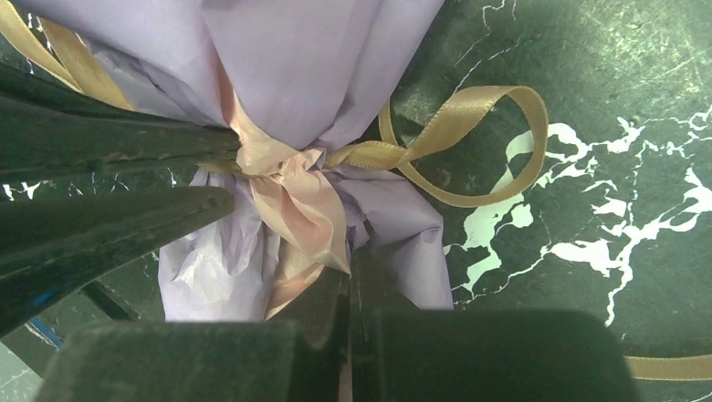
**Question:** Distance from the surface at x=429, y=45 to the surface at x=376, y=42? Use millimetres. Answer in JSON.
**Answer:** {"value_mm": 34}

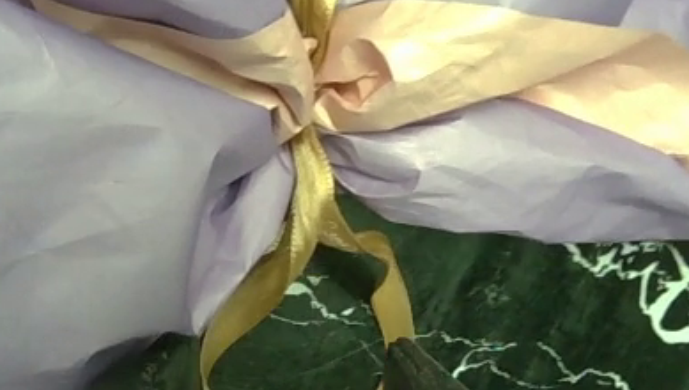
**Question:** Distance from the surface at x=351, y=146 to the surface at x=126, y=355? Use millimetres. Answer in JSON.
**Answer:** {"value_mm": 58}

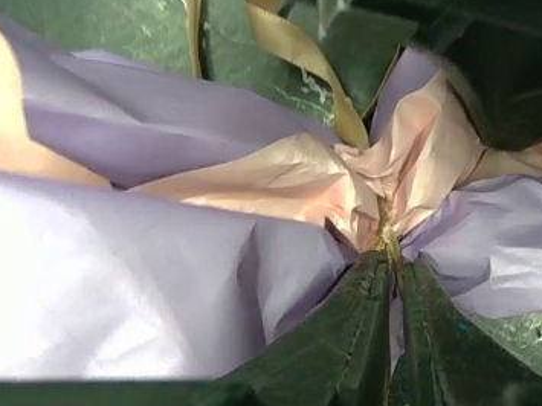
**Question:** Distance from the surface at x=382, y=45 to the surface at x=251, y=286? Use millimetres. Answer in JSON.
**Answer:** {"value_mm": 71}

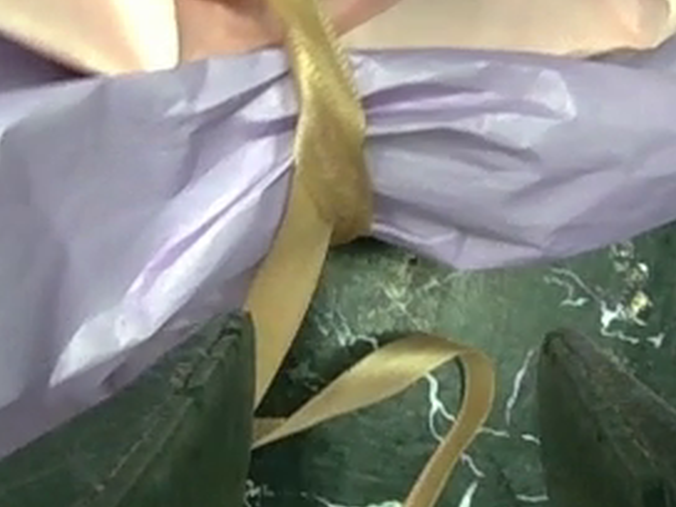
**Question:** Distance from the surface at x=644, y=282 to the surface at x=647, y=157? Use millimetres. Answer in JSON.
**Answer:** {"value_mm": 75}

